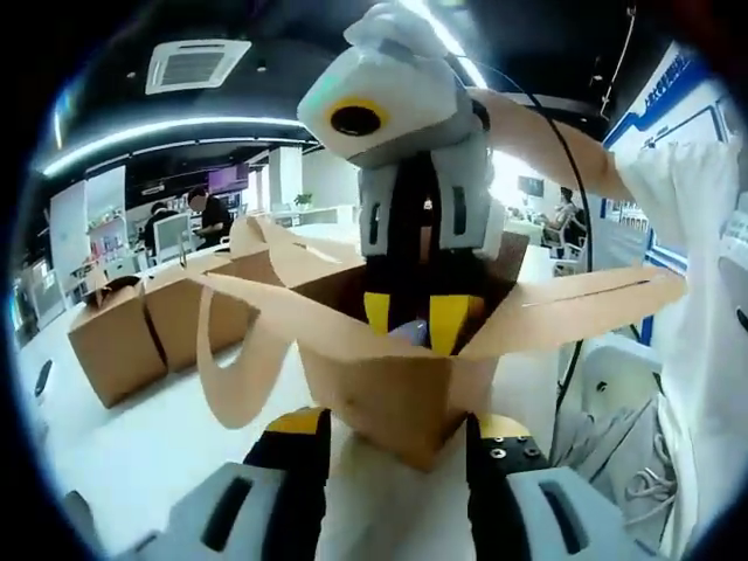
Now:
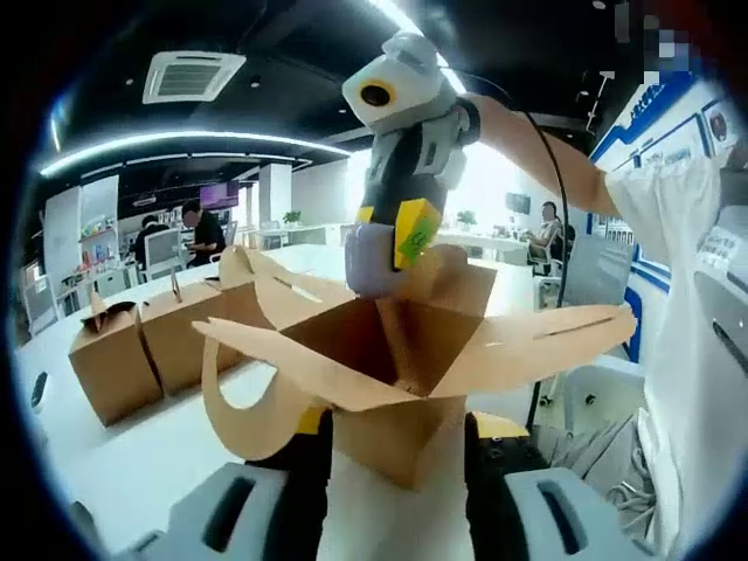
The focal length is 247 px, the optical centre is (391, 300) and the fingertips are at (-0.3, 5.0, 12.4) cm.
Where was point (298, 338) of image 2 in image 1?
[310, 295]
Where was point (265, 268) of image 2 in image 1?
[278, 236]
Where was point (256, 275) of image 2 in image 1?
[269, 243]
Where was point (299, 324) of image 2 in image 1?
[312, 282]
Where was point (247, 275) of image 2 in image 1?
[259, 244]
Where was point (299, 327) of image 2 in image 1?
[312, 286]
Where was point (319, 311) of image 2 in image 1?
[335, 271]
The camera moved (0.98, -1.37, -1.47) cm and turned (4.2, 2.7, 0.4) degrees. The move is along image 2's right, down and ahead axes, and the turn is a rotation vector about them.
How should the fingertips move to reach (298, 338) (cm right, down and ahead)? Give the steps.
In image 1: (310, 295)
Lens distortion: too large to triangulate
Depth ≈ 14.8 cm
Right of the camera ≈ -5.9 cm
Down from the camera ≈ 2.4 cm
Offset = (right, down, depth) - fingertips = (-5.9, 2.4, 14.8) - (-0.3, 5.0, 12.4) = (-5.6, -2.6, 2.4) cm
If I closed now, would that point be between the fingertips? no
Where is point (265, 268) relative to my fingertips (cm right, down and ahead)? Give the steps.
In image 1: (278, 236)
Lens distortion: too large to triangulate
Depth ≈ 27.3 cm
Right of the camera ≈ -15.4 cm
Down from the camera ≈ -4.0 cm
Offset = (right, down, depth) - fingertips = (-15.4, -4.0, 27.3) - (-0.3, 5.0, 12.4) = (-15.1, -9.0, 14.9) cm
If I closed now, would that point be between the fingertips? no
